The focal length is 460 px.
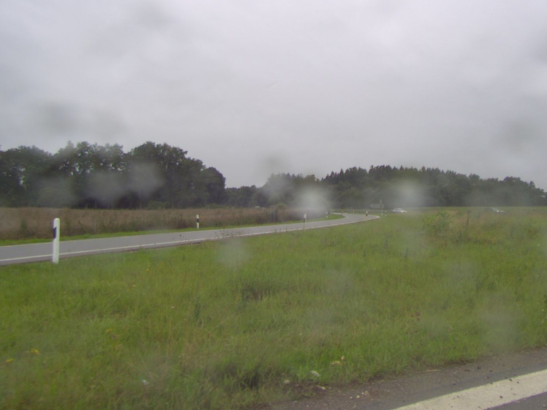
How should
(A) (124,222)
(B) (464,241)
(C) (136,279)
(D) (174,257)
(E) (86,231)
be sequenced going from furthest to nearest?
(A) (124,222) → (E) (86,231) → (B) (464,241) → (D) (174,257) → (C) (136,279)

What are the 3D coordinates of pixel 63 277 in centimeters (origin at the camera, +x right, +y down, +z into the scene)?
(-360, 119, 789)

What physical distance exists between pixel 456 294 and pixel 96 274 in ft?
22.5

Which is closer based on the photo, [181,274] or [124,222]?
[181,274]

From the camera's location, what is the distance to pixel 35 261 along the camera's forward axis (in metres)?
10.0

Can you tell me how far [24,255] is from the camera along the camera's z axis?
11.3 metres

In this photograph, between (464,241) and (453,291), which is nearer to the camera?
(453,291)

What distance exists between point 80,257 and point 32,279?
2806mm

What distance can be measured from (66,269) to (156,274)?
7.08 feet

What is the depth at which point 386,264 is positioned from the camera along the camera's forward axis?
902 cm

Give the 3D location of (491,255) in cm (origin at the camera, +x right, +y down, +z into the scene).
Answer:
(519, 115, 1079)

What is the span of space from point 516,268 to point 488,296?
231 cm

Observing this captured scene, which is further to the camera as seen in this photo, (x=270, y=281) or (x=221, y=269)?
(x=221, y=269)

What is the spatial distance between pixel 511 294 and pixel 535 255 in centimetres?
398

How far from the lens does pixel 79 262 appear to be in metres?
10.6

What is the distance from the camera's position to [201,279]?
8.31 m

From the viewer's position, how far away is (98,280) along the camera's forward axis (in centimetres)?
790

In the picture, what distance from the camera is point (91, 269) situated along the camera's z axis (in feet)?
32.1

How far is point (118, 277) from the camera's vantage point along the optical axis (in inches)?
359

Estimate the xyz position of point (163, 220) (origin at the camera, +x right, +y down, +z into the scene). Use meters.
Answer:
(-7.60, 1.03, 31.65)

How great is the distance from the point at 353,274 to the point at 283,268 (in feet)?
4.39

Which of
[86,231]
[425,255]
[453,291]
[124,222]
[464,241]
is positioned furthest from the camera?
[124,222]

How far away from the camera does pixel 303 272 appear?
8.35 metres
